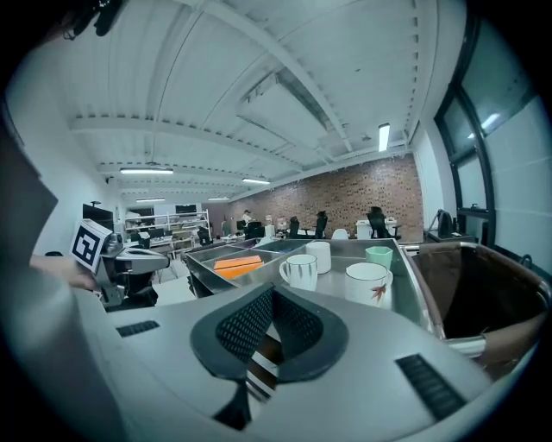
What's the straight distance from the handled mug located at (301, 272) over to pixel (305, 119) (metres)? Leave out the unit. 2.17
